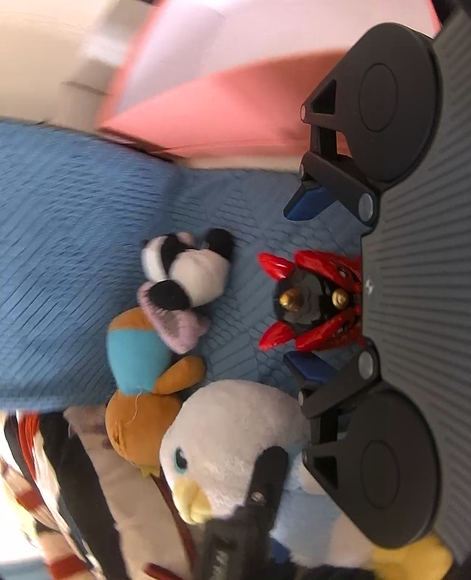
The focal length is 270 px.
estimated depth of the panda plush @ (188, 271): 9 in
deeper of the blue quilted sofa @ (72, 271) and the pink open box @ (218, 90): The blue quilted sofa
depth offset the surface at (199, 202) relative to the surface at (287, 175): 3 in
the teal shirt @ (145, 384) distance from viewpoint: 11 in
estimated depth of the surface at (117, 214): 11 in
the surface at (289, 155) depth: 8 in
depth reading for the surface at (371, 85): 2 in
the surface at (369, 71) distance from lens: 2 in
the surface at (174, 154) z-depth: 11 in
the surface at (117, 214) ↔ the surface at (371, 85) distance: 11 in
